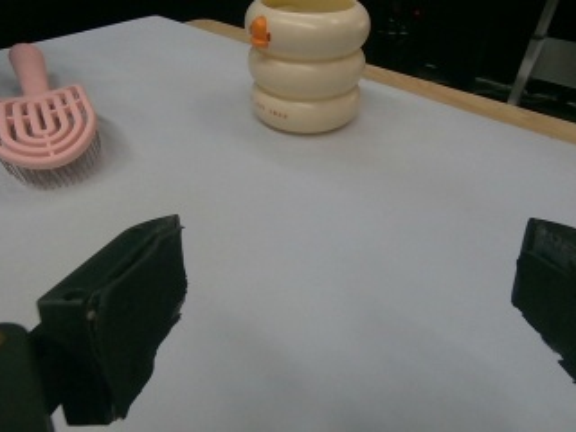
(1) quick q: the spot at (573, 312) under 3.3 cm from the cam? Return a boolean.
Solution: false
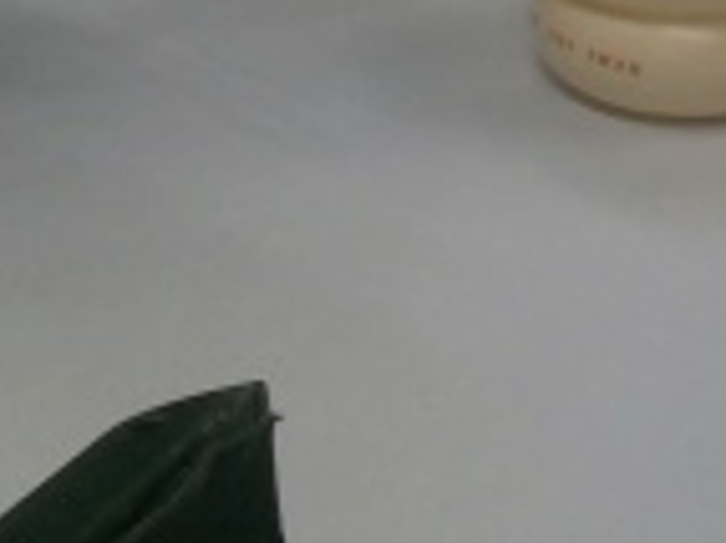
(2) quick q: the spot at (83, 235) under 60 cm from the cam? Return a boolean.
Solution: true
